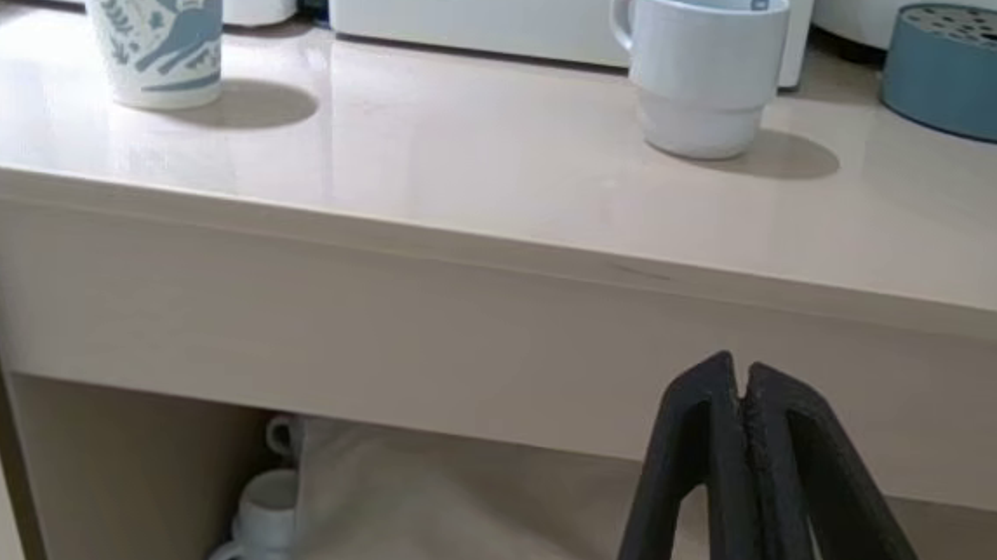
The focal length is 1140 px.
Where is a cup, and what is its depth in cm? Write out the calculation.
Position in the image: (700, 26)
Edges: (630, 67), (778, 67)
Size in pixels = 778 - 630 = 148 px
Actual size ≈ 7.1 cm
Depth = focal length · actual size / size in pixels = 1140 · 7.1 / 148 = 54.7 cm
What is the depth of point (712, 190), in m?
0.536
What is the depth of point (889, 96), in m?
0.681
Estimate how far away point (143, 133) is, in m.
0.508
